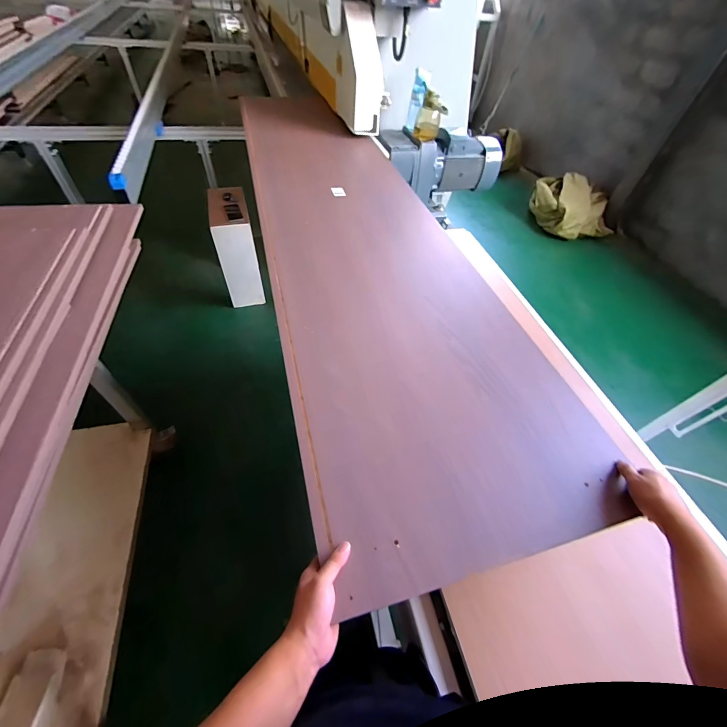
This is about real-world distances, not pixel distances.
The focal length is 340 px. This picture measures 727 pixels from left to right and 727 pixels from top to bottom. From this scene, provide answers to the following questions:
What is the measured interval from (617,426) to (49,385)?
1248 millimetres

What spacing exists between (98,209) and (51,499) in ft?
3.419

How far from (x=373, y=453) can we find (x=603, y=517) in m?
0.379

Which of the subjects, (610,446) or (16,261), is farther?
(16,261)

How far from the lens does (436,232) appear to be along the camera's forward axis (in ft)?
3.480

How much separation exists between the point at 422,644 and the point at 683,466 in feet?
5.509

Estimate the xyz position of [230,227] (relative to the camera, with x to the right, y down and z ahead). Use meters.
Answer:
(-0.680, -0.695, 1.723)

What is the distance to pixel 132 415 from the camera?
132.7 cm

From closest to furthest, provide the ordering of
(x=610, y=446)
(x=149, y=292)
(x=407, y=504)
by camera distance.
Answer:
(x=407, y=504)
(x=610, y=446)
(x=149, y=292)

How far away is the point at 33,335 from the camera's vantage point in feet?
2.209

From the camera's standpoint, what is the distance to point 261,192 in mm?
1115

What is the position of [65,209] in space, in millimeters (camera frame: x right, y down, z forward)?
(-874, -453, 987)

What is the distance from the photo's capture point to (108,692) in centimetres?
93.3

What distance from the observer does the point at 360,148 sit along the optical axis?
148.4 cm

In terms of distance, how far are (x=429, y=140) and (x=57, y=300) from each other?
1.580 metres

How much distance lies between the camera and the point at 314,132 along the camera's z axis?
1610 millimetres

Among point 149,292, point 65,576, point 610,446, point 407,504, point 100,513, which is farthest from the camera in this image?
point 149,292

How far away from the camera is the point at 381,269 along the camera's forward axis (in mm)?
899

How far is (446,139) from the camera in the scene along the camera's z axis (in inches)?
64.18

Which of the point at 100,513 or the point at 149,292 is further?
the point at 149,292

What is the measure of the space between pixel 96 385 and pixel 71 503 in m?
0.481

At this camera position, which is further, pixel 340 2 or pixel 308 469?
pixel 340 2

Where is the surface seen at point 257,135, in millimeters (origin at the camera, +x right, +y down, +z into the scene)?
(-456, -983, 1445)
